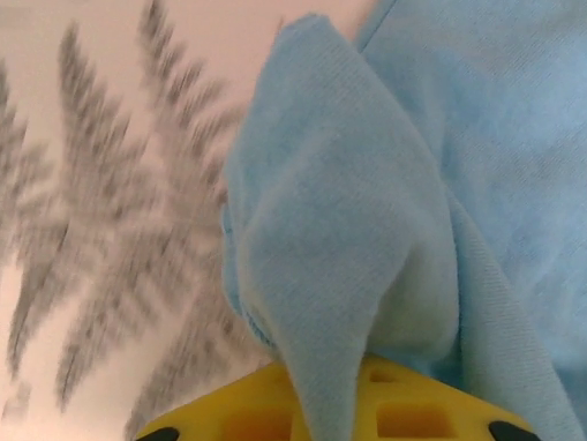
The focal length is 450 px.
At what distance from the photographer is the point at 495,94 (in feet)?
0.325

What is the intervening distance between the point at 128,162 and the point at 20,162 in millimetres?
24

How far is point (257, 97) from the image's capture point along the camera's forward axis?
0.099 m

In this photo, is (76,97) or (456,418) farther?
(76,97)

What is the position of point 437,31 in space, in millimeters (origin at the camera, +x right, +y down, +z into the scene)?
(33, -43, 100)

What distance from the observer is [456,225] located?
0.096m

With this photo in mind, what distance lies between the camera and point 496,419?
0.208ft

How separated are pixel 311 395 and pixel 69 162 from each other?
0.248 ft

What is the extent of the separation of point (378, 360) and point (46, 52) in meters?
0.097

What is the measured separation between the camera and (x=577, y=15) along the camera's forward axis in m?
0.098

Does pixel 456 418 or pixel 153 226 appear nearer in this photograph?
pixel 456 418

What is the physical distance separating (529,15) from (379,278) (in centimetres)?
7.5

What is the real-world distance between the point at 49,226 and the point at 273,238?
0.060 m

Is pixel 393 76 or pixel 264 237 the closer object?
pixel 264 237

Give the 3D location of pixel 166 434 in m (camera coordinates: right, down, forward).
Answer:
(-0.018, 0.030, 0.064)

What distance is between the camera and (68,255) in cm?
10.3

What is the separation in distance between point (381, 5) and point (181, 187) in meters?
0.062

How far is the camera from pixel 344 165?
7.8 centimetres

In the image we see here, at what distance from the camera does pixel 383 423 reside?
2.63 inches

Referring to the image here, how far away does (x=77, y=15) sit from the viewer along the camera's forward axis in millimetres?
102

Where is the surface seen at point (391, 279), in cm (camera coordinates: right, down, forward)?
(1.6, 0.9, 7.1)
